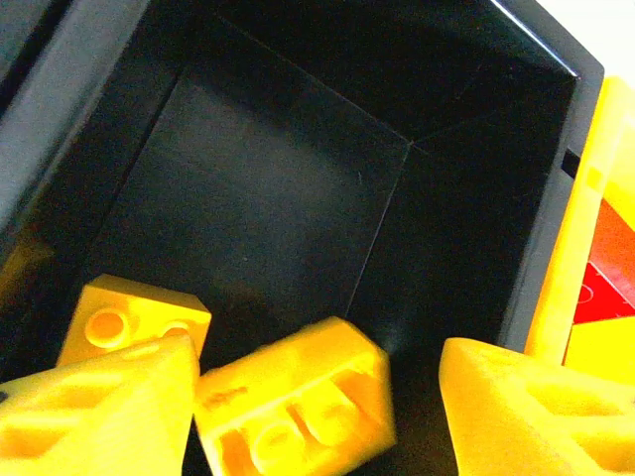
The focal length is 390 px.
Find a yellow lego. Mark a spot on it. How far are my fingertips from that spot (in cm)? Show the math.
Where the fingertips would meet: at (320, 357), depth ≈ 9.5 cm
Yellow lego: at (301, 407), depth ≈ 9.5 cm
Ahead = object depth - fingertip depth = 9.5 - 9.5 = 0.0 cm
Right of the fingertips ≈ -0.5 cm
Down from the fingertips ≈ 1.2 cm
Total distance = √(ahead² + right² + down²) = √(0.0² + (-0.5)² + 1.2²) = 1.3 cm
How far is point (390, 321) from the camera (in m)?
0.14
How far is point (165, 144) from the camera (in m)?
0.14
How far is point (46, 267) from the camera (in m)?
0.08
